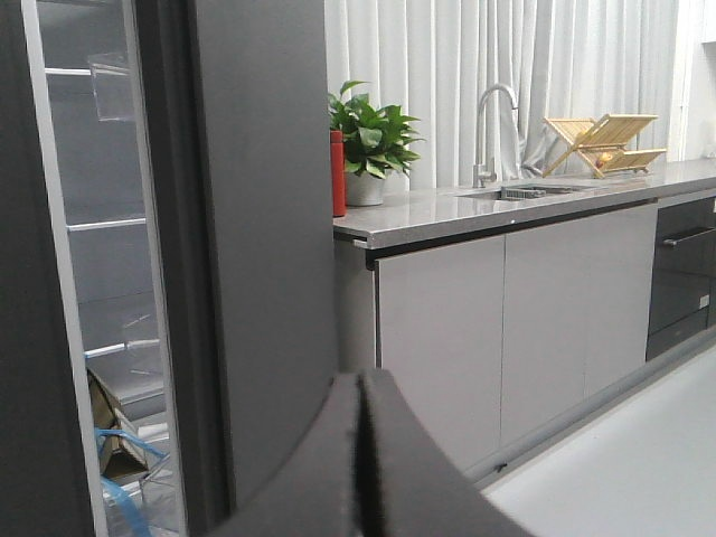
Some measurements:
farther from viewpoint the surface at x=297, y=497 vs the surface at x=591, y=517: surface at x=591, y=517
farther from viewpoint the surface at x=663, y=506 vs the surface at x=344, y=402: surface at x=663, y=506
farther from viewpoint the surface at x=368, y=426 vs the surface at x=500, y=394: surface at x=500, y=394
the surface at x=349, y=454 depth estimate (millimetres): 81
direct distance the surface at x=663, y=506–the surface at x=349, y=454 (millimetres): 2171
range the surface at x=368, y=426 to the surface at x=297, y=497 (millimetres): 22
